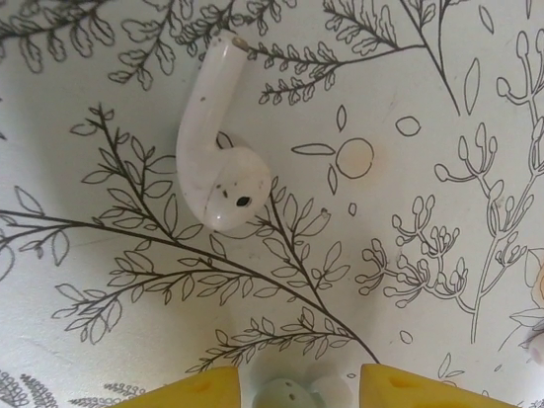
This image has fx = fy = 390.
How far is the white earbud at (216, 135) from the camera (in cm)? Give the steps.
Real span: about 2.8 cm
Edge pixels: (202, 63), (234, 227)
Span in the image = sqrt((234 - 202)^2 + (227 - 63)^2) = 167 px
Distance from the camera = focal length * real span / span in the image = 390 * 2.8 / 167 = 6.5 cm
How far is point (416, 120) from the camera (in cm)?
8.4
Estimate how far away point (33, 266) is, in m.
0.071
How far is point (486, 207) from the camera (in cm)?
10.2
